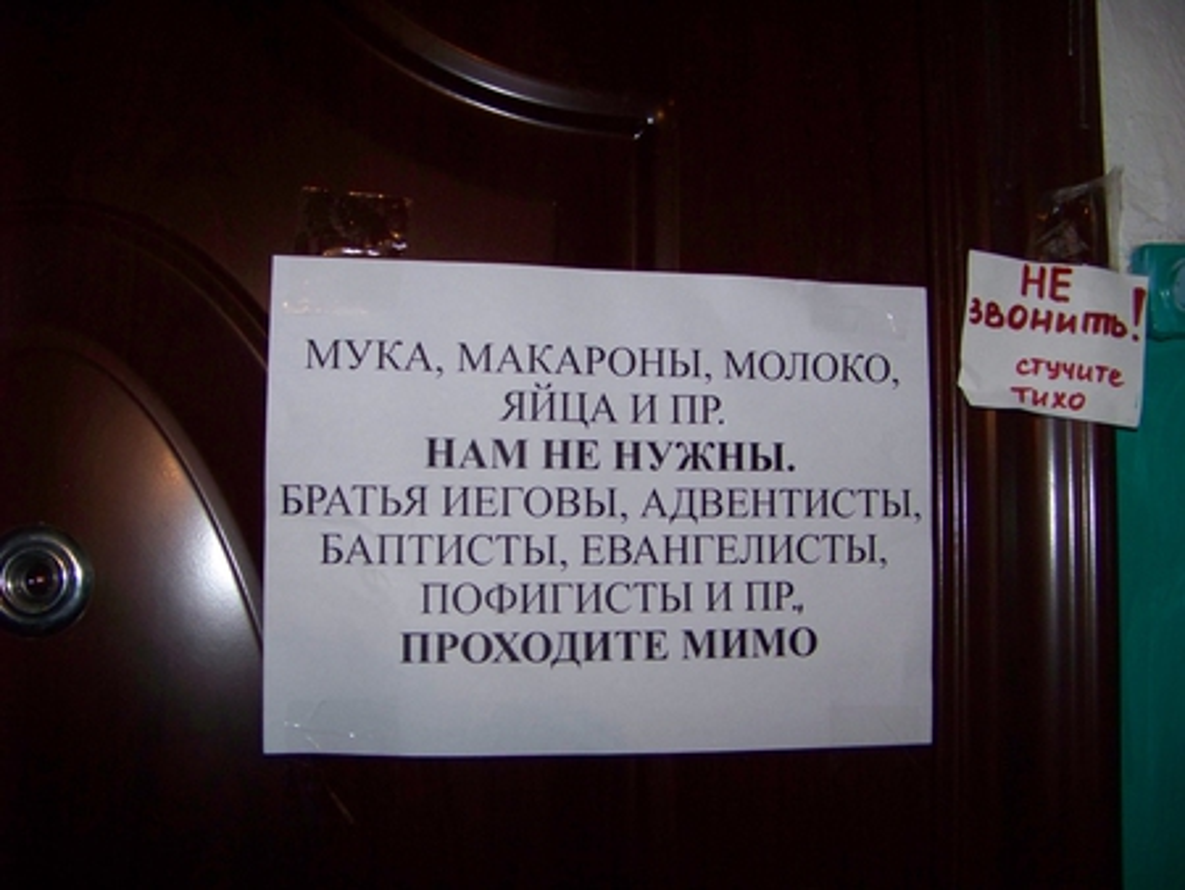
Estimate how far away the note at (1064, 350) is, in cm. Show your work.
Edges: (962, 327), (1145, 352)
True size ≈ 8.7 cm
Size in the image = √((1145 − 962)² + (352 − 327)²) = 185 px
Focal length ≈ 1230 px
Distance from the camera = focal length × true size / size in the image = 1230 × 8.7 / 185 = 57.8 cm
